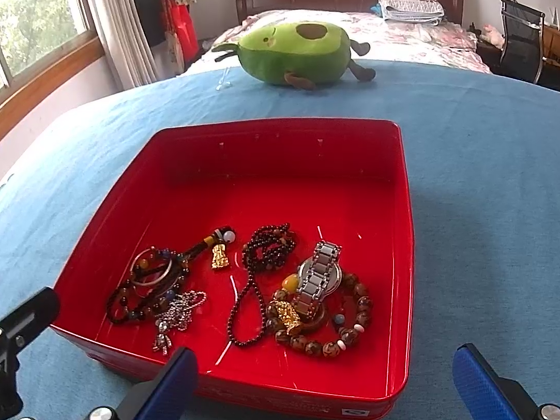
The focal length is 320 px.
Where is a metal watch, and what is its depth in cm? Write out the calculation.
Position in the image: (320, 274)
Edges: (295, 308), (341, 247)
Size in the image = sqrt((341 - 295)^2 + (308 - 247)^2) = 76 px
Real size: about 5.4 cm
Distance = focal length * real size / size in the image = 320 * 5.4 / 76 = 22.7 cm
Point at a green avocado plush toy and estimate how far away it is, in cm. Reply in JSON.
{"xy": [306, 55], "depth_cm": 40.4}
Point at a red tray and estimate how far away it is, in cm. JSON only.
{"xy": [332, 178], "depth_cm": 31.7}
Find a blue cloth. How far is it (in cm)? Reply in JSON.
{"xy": [559, 257], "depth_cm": 24.1}
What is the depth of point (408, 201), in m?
0.198
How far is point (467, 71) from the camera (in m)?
0.497
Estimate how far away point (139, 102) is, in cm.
52.3
